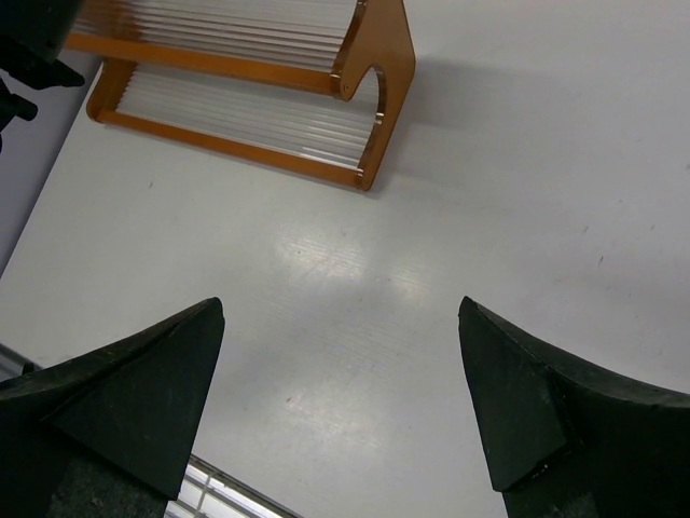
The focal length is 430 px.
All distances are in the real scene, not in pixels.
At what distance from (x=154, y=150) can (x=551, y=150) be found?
22.32 inches

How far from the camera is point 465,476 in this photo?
16.97 inches

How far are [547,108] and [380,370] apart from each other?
0.363m

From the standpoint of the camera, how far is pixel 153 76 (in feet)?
2.278

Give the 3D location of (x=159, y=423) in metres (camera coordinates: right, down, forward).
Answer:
(-0.047, 0.041, 0.102)

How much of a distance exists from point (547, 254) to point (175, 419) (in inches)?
17.12

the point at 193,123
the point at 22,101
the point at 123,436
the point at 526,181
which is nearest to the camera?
the point at 123,436

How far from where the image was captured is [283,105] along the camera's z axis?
0.603 metres

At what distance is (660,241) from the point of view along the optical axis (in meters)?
0.430

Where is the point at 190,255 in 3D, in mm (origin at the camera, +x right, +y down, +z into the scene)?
(-229, -2, 593)

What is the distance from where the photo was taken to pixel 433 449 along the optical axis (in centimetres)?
44.5

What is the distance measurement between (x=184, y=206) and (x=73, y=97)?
13.13 inches

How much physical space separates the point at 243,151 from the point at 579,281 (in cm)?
44.9

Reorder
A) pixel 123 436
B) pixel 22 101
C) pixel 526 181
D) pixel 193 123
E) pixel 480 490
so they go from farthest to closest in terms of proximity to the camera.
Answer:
pixel 193 123
pixel 526 181
pixel 480 490
pixel 22 101
pixel 123 436

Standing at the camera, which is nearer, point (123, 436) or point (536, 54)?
point (123, 436)

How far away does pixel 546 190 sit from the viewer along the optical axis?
0.474 meters

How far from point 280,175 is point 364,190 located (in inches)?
5.08

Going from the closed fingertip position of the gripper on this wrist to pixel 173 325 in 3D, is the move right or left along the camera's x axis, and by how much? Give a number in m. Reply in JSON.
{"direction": "left", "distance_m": 0.043}

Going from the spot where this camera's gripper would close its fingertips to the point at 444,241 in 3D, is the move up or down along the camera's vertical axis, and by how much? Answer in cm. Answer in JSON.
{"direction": "up", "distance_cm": 3.6}

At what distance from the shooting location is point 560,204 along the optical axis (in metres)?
0.466

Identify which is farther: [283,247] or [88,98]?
[88,98]

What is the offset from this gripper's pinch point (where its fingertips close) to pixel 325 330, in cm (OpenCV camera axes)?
(-2.9, 7.1, 36.1)

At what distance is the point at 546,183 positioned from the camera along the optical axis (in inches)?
18.73

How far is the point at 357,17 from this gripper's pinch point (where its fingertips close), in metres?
0.339

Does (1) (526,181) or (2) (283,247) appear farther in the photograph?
(2) (283,247)

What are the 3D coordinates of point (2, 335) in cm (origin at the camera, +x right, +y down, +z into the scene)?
(-55.5, 12.5, 66.3)

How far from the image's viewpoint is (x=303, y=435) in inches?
19.25
